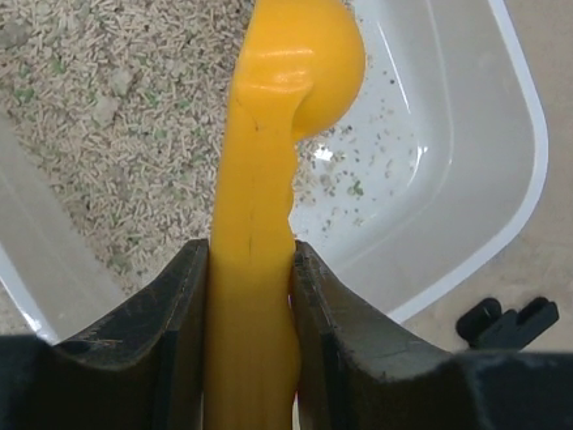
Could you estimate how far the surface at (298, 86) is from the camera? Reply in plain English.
Measured from the camera, the surface at (298, 86) is 159 millimetres away.
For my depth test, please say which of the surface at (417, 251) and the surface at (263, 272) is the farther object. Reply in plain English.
Of the surface at (417, 251) and the surface at (263, 272), the more distant from the viewpoint is the surface at (417, 251).
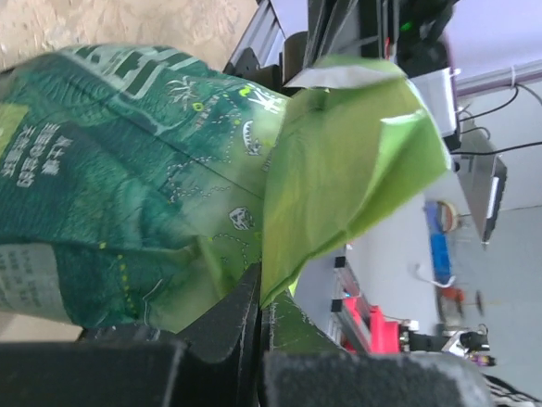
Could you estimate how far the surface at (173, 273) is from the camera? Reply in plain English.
Measured from the camera, the surface at (173, 273) is 166 millimetres away.
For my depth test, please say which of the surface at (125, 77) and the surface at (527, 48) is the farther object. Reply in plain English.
Of the surface at (125, 77) and the surface at (527, 48), the more distant from the viewpoint is the surface at (527, 48).
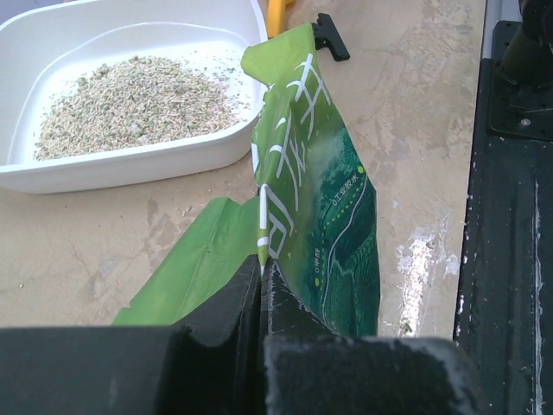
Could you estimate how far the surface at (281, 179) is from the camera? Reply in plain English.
Measured from the camera, the surface at (281, 179) is 155 millimetres away.
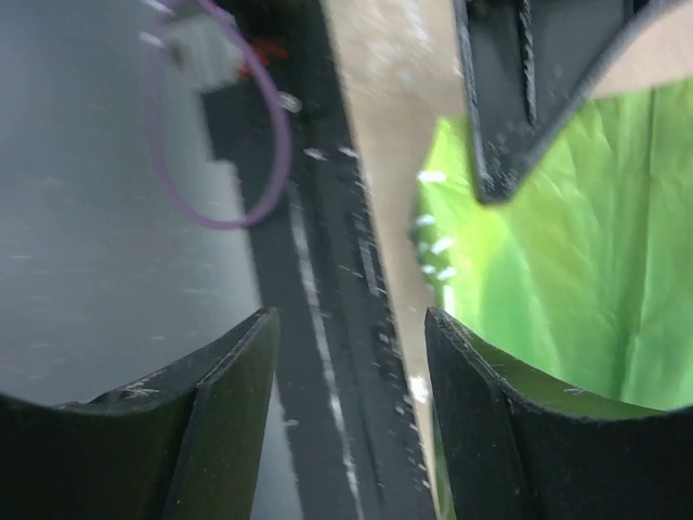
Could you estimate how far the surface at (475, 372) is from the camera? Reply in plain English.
Measured from the camera, the surface at (475, 372) is 89 millimetres away.
